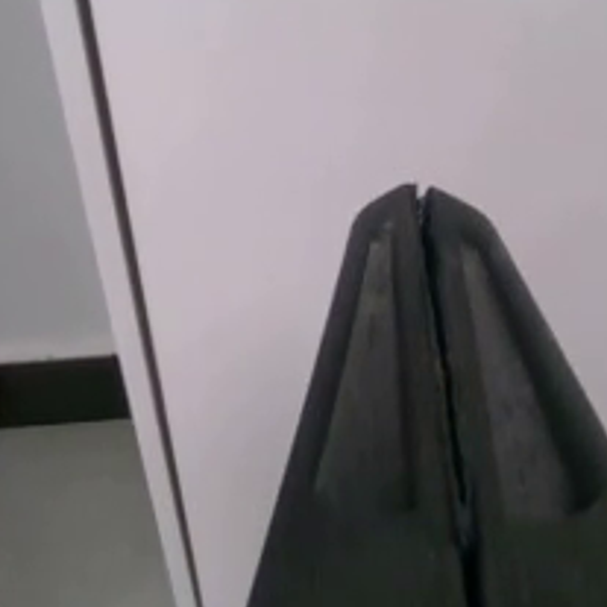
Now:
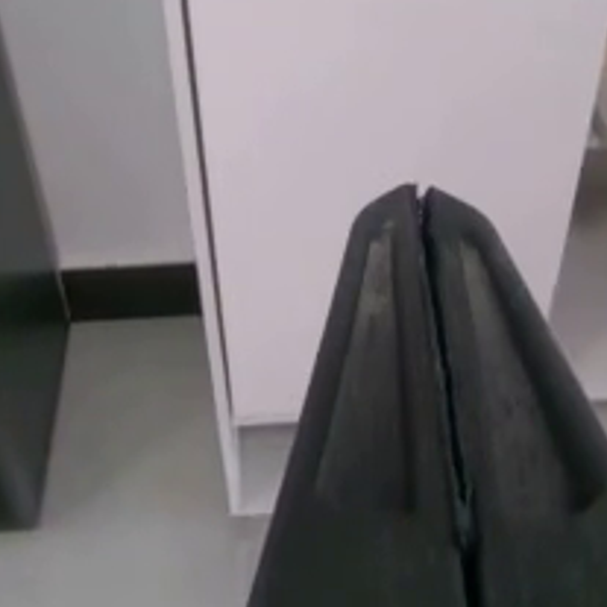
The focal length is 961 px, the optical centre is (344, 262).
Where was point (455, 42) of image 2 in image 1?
[599, 81]
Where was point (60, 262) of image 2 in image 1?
out of view
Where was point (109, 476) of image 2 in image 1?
out of view
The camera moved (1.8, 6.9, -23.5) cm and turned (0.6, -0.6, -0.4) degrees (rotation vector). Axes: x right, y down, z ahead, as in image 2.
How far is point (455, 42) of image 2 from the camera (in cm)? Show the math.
In image 1: (599, 81)
Lens distortion: small
Corrected for the turn = (599, 81) rotated by (-0.6, 0.6, 0.4) degrees = (611, 93)
Shift in x = 611 - 455 = 156 px
Pixels from centre = 611 - 344 = 267 px
Depth = (focal length × move right - pixels from centre × move ahead) / shift = (961 × 1.8 - 267 × (-23.5)) / 156 = (1729.8 - (-6274.5)) / 156 = 8004.3 / 156 = 51.3 cm
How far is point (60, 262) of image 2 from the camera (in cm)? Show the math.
In image 1: out of view, so can't triangulate
Depth by eye ≈ 90.6 cm
